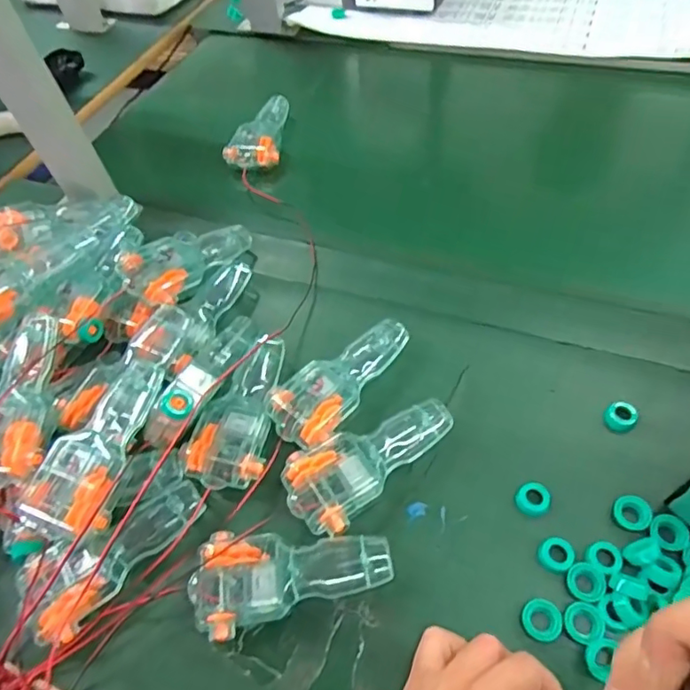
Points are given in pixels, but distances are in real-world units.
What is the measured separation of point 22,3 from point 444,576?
1103 millimetres

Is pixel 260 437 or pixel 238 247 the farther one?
pixel 238 247

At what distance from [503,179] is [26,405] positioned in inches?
48.71

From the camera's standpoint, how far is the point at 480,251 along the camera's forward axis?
1443 millimetres

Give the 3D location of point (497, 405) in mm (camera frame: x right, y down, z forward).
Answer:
(117, 47, 420)

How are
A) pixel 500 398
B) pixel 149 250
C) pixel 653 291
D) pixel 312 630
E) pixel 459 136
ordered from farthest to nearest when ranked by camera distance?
pixel 653 291 → pixel 459 136 → pixel 149 250 → pixel 500 398 → pixel 312 630

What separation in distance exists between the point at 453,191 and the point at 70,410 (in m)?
1.172

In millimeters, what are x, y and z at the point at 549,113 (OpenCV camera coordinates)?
(469, -530, 1251)

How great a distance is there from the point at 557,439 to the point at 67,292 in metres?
0.409

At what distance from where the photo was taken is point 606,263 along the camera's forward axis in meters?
1.526

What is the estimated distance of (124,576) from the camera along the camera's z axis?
13.92 inches

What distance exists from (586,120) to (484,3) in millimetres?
553

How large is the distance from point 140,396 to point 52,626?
0.495ft

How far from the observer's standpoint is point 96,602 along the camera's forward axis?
13.63 inches

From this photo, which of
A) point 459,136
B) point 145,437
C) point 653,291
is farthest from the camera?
point 653,291

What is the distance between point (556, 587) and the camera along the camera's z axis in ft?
1.105

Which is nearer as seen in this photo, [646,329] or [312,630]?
[312,630]

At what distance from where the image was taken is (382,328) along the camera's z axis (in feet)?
1.447

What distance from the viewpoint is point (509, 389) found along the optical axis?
427 millimetres

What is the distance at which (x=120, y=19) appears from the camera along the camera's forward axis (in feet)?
2.838

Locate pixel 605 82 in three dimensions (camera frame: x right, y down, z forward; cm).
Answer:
(56.6, -57.0, 118.5)

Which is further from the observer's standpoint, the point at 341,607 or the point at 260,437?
the point at 260,437

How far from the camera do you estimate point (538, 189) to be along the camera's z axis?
1350 millimetres
